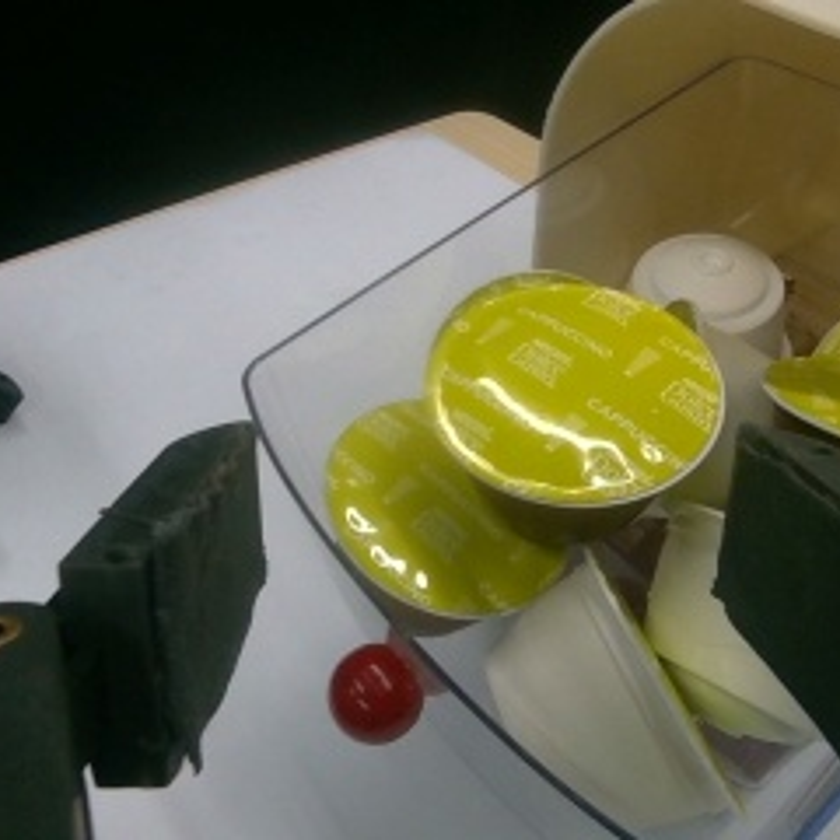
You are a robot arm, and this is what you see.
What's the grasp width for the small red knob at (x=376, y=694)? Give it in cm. Just about 1.5 cm.
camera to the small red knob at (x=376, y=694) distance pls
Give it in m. The depth is 0.131 m.
